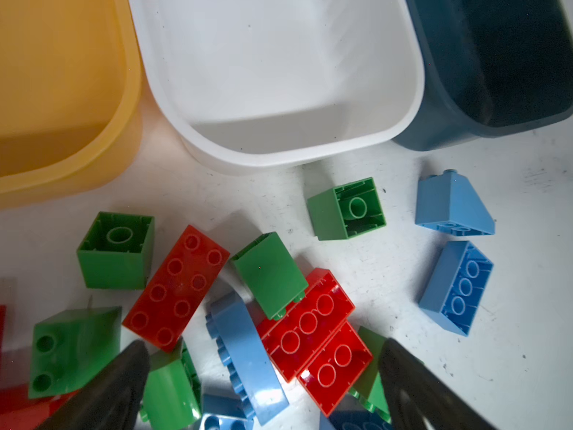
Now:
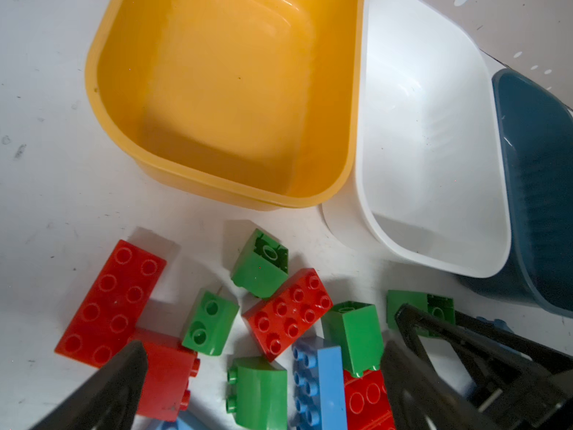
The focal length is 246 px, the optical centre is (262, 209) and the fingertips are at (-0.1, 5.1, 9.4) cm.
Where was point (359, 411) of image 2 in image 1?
[295, 349]
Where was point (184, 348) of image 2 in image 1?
[36, 399]
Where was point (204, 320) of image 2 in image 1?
[40, 362]
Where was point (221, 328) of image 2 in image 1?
[70, 357]
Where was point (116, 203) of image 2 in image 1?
out of view
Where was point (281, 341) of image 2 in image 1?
[169, 326]
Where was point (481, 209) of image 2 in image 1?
[387, 46]
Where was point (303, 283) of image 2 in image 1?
[179, 248]
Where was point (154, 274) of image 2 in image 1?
out of view
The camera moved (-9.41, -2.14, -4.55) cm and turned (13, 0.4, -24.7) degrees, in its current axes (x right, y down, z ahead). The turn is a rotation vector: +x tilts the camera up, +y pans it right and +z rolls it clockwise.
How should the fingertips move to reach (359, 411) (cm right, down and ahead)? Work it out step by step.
Match in image 1: (295, 349)
Lens distortion: small
Corrected for the turn = (295, 349) rotated by (-13, -0.4, 24.7) degrees = (213, 435)
Parallax in x = 213 - 359 = -146 px
Pixels from centre = 213 - 262 = -49 px
Depth = (focal length * move right - pixels from centre * move ahead) / parallax = (246 * (-9.41) - (-49) * (-4.55)) / (-146) = (-2314.86 - 222.95) / (-146) = -2537.81 / (-146) = 17.4 cm
Right of the camera ≈ 6.8 cm
Down from the camera ≈ 13.4 cm
From the fingertips = (right, down, depth) - fingertips = (6.8, 13.4, 17.4) - (-0.1, 5.1, 9.4) = (6.9, 8.3, 8.0) cm
Between the fingers? no
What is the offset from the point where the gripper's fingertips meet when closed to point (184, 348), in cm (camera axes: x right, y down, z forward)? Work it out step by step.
Match in image 1: (36, 399)
Lens distortion: small
Corrected for the turn = (36, 399) rotated by (-13, -0.4, 24.7) degrees = (-91, 360)
Parallax in x = -91 - 184 = -275 px
Pixels from centre = -91 - 262 = -353 px
Depth = (focal length * move right - pixels from centre * move ahead) / parallax = (246 * (-9.41) - (-353) * (-4.55)) / (-275) = (-2314.86 - 1606.15) / (-275) = -3921.01 / (-275) = 14.3 cm
Right of the camera ≈ -4.5 cm
Down from the camera ≈ 7.5 cm
From the fingertips = (right, down, depth) - fingertips = (-4.5, 7.5, 14.3) - (-0.1, 5.1, 9.4) = (-4.4, 2.4, 4.9) cm
Between the fingers? no
